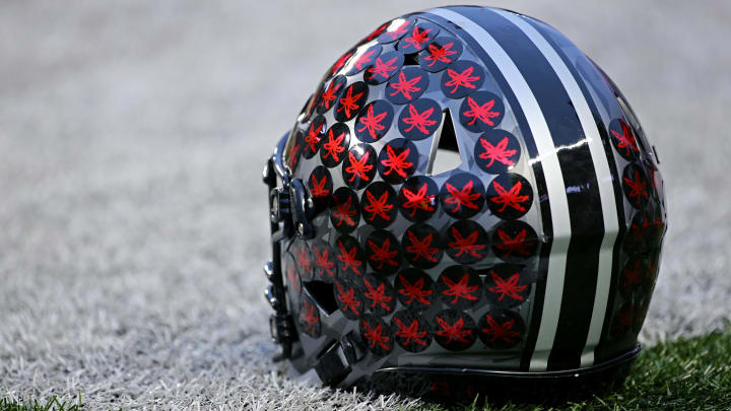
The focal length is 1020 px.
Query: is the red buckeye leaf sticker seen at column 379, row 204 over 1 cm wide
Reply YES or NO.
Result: YES
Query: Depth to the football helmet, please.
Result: 63.9 cm
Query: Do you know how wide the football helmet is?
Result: 25.7 cm
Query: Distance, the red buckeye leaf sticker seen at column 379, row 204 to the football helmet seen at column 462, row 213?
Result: 5.6 cm
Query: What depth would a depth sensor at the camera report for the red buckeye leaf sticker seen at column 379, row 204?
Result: 65.8 cm
